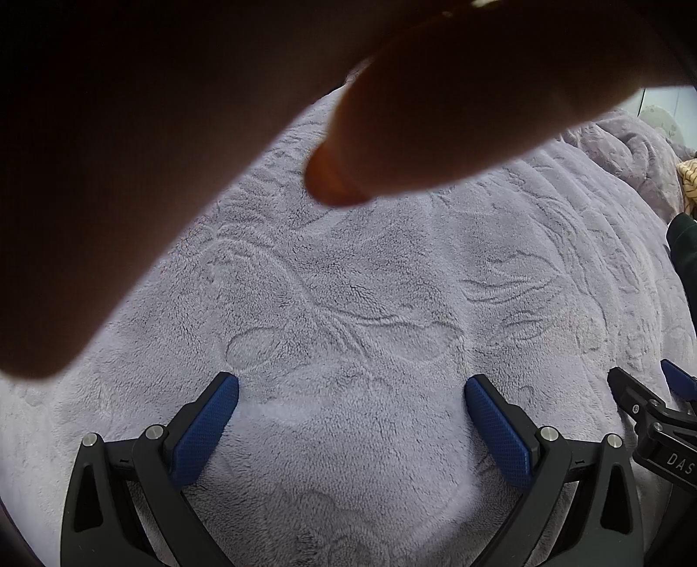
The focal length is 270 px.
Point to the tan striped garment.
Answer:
(688, 174)

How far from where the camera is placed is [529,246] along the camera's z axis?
0.417ft

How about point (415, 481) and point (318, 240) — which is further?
point (318, 240)

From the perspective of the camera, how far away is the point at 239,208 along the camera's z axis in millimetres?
131

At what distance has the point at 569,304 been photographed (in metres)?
0.110

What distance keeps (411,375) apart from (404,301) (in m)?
0.033

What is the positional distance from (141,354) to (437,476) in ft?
0.432

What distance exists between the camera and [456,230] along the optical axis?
0.441 ft

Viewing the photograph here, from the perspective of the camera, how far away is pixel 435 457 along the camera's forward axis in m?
0.080

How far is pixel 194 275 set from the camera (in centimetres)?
11.3

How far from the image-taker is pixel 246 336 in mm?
106

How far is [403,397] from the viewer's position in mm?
94

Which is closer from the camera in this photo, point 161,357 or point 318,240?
point 161,357

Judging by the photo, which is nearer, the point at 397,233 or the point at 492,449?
the point at 492,449

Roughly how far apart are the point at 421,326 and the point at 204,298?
97 mm

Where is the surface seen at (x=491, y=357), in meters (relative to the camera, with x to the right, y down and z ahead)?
(0.061, 0.029, 0.102)

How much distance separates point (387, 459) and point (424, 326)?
56mm

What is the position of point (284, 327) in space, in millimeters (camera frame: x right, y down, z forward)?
(-27, 15, 109)
